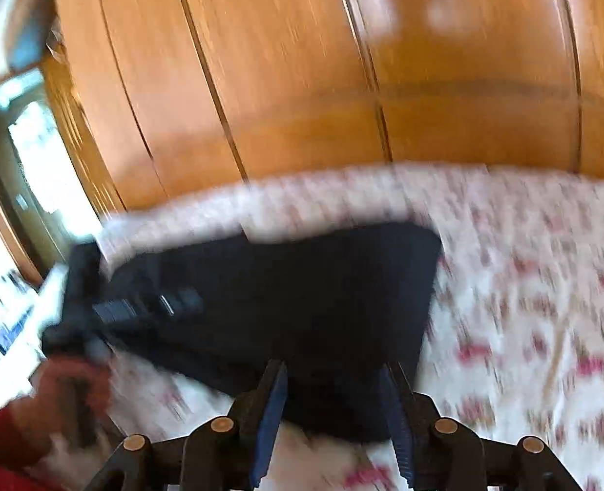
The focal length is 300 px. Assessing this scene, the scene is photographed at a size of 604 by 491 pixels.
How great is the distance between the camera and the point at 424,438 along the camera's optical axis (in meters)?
0.064

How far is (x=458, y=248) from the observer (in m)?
0.296

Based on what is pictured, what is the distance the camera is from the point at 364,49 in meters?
0.485

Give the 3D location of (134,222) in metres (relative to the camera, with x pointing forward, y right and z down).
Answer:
(0.992, -0.625, -0.103)

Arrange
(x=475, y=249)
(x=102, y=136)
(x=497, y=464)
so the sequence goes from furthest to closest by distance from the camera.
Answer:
(x=102, y=136) > (x=475, y=249) > (x=497, y=464)

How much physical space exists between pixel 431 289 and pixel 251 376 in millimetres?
173

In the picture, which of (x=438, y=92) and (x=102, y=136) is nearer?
(x=438, y=92)

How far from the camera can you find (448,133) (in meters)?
0.504

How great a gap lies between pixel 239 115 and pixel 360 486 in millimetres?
761

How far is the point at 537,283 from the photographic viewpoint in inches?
8.49

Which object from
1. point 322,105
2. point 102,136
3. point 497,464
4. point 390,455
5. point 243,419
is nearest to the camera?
point 497,464

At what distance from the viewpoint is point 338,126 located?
608 mm

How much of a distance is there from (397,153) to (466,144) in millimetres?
145

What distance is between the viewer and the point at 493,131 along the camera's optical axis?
1.492 ft

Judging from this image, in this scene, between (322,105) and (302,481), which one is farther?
(322,105)

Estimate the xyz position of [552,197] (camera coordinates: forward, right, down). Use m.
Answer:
(0.329, 0.366, -0.088)

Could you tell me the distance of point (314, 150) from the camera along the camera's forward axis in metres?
0.666

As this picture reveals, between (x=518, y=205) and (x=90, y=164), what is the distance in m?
2.520

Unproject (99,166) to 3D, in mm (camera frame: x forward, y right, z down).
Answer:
(1766, -1466, -616)

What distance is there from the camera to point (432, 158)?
0.548m

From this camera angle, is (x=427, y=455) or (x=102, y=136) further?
(x=102, y=136)

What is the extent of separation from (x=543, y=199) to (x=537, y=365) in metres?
0.299

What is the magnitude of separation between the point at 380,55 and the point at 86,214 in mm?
2999
